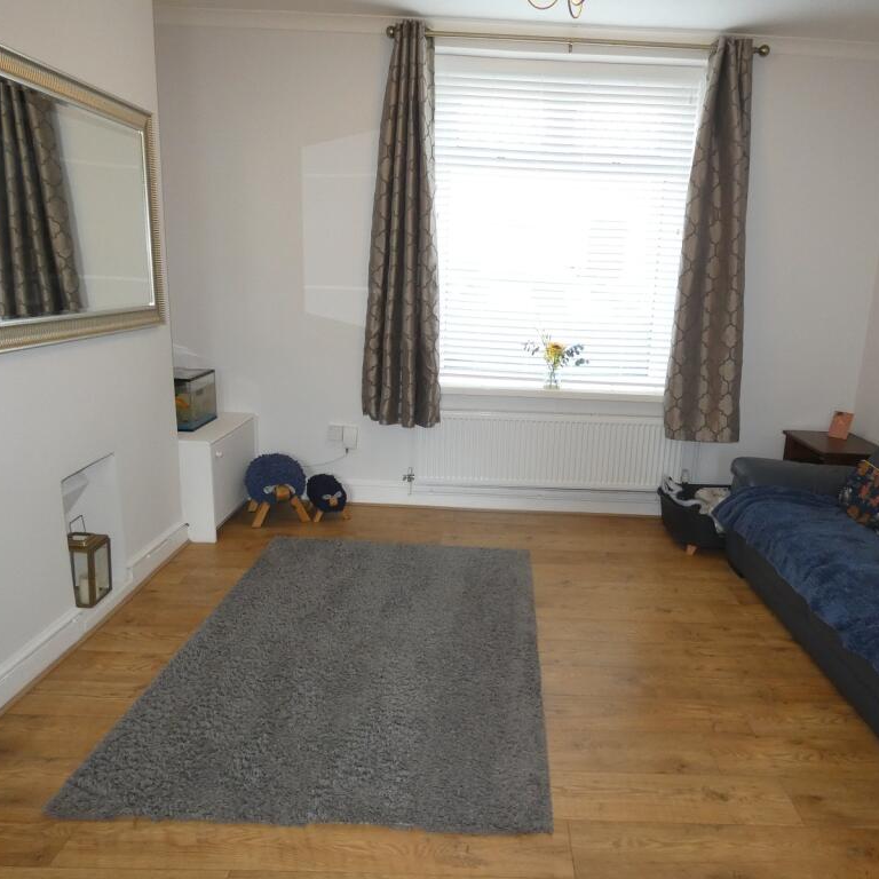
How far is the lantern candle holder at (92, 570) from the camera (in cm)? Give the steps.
Edges: (86, 531), (92, 607)
Physical size ≈ 32.1 cm
Size in the image = √((92 - 86)² + (607 - 531)²) = 76 px
Focal length ≈ 680 px
Depth = focal length × physical size / size in the image = 680 × 32.1 / 76 = 287.2 cm
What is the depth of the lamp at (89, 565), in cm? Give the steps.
Edges: (85, 531), (93, 607)
Physical size ≈ 32.1 cm
Size in the image = √((93 - 85)² + (607 - 531)²) = 76 px
Depth = focal length × physical size / size in the image = 680 × 32.1 / 76 = 287.2 cm
